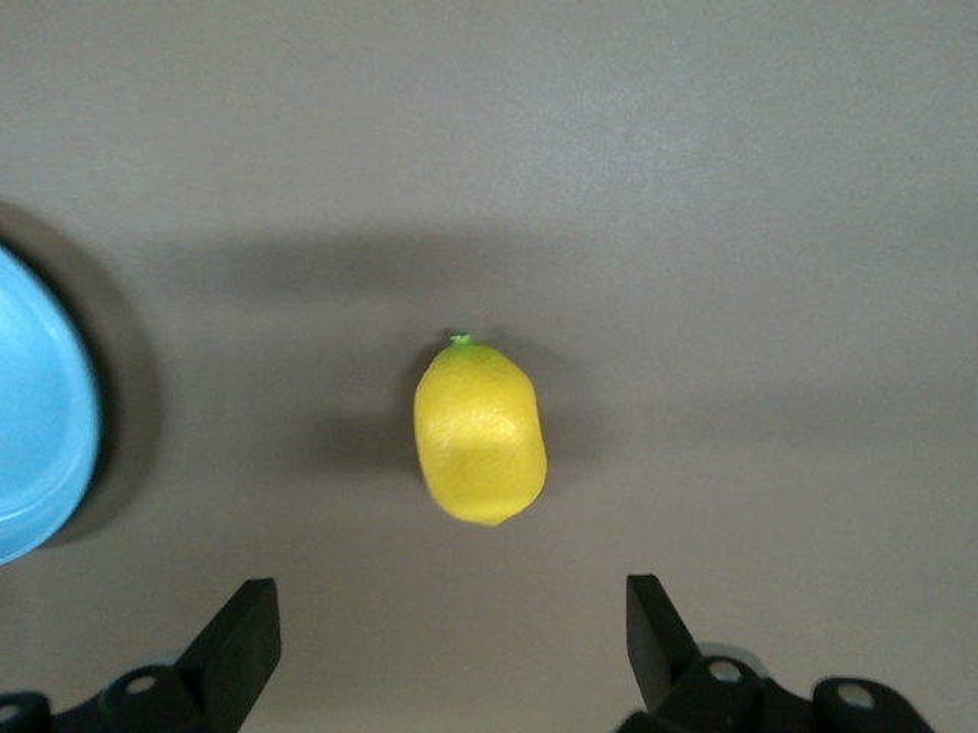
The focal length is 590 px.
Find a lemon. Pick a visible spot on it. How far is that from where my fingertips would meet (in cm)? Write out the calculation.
Where the fingertips would meet: pixel (453, 584), depth ~ 16.4 cm
Lemon: pixel (480, 434), depth ~ 25.6 cm
Ahead = object depth - fingertip depth = 25.6 - 16.4 = 9.2 cm
Right of the fingertips ~ 0.6 cm
Down from the fingertips ~ -3.1 cm
Straight-line distance = sqrt(ahead**2 + right**2 + down**2) = sqrt(9.2**2 + 0.6**2 + (-3.1)**2) = 9.7 cm
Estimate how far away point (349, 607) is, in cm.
34.8
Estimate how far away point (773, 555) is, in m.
0.34
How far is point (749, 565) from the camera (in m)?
0.34
